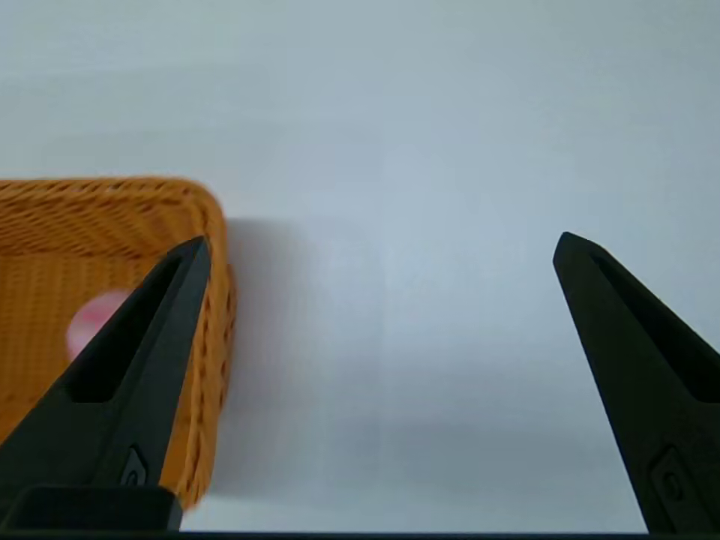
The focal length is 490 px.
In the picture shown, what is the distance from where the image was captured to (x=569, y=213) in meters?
0.328

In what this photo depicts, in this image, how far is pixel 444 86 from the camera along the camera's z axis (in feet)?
1.157

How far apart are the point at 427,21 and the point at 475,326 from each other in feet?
0.741

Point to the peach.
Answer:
[91, 327]

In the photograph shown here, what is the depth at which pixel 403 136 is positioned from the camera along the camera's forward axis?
13.90 inches

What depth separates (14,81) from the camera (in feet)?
1.370

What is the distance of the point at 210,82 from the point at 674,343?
38.1 cm

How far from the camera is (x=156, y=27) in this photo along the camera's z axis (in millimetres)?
401

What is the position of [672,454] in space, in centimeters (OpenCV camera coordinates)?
(5.3, 3.2, 8.5)

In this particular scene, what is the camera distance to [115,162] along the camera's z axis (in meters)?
0.389

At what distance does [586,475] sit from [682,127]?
23.2 centimetres

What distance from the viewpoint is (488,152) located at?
1.122ft

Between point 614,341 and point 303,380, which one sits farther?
point 303,380

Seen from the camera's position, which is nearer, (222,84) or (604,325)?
(604,325)

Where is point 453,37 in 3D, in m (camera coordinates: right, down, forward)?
(0.067, -0.170, 0.356)

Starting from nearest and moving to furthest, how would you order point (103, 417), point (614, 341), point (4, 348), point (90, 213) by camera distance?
1. point (103, 417)
2. point (614, 341)
3. point (90, 213)
4. point (4, 348)

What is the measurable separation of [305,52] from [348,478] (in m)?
0.317

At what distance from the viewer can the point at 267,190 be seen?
14.40 inches
